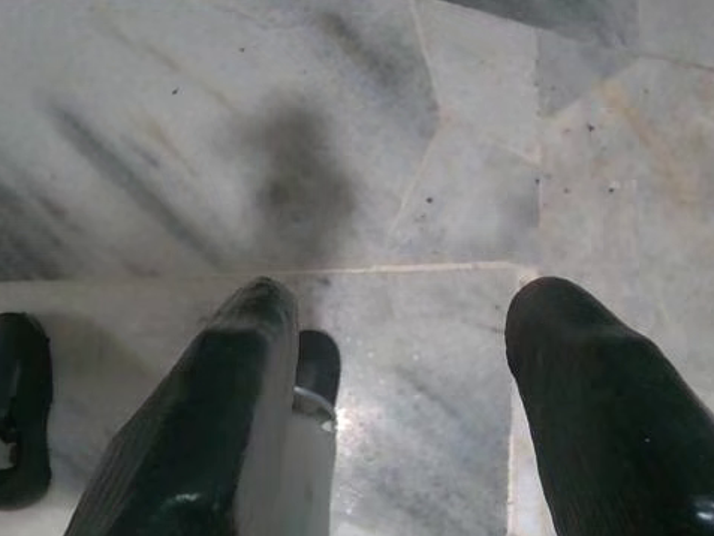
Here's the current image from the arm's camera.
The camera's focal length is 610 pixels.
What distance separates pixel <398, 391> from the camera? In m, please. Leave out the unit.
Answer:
0.651
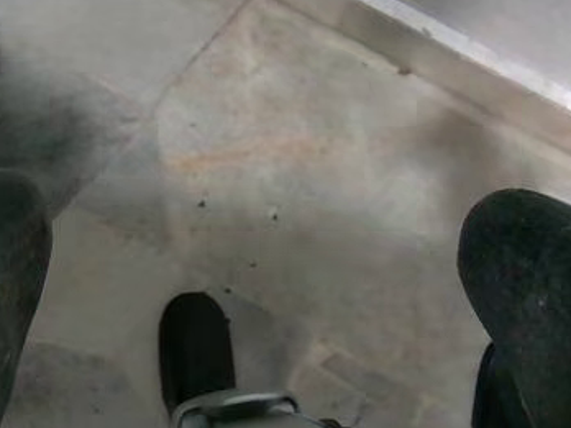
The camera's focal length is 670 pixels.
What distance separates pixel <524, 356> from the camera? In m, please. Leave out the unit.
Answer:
0.091
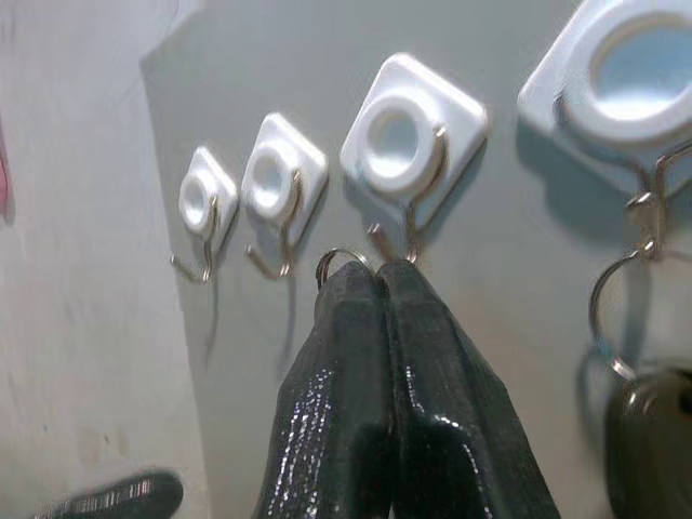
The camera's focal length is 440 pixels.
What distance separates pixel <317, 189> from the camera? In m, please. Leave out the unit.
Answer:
0.166
